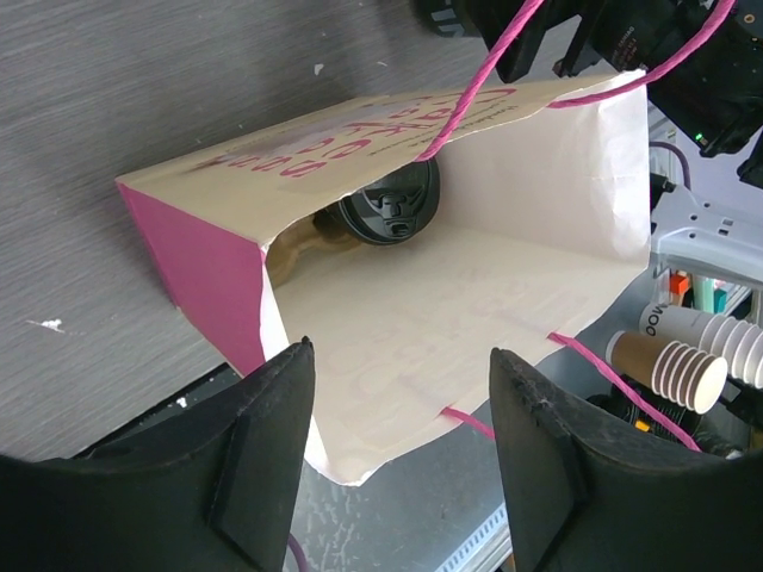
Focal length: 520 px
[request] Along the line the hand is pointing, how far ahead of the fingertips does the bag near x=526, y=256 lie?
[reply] Roughly 0.155 m
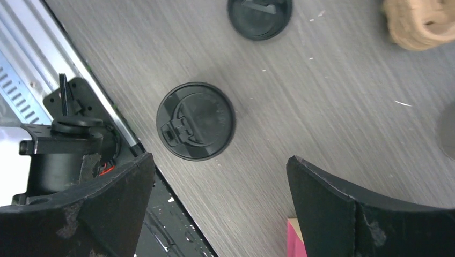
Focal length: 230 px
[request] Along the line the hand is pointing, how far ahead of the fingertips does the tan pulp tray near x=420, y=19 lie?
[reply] Roughly 0.193 m
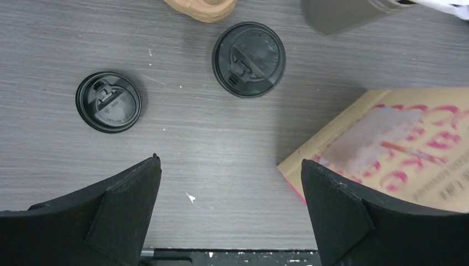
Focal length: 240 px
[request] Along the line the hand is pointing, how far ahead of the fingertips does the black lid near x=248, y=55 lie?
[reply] Roughly 0.168 m
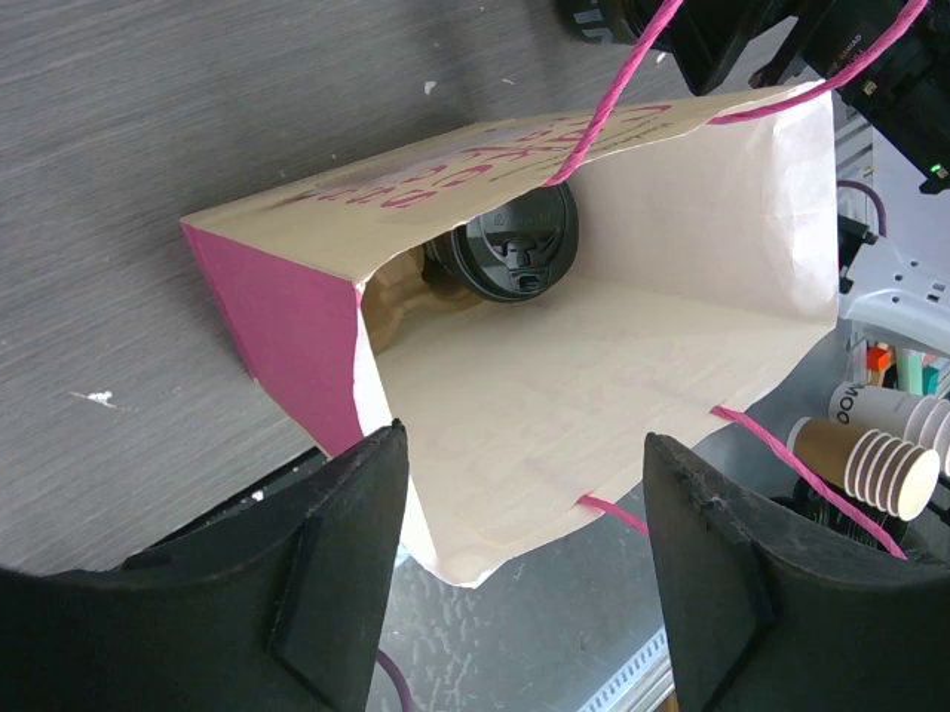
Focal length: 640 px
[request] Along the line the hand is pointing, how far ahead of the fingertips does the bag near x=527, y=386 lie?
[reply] Roughly 0.115 m
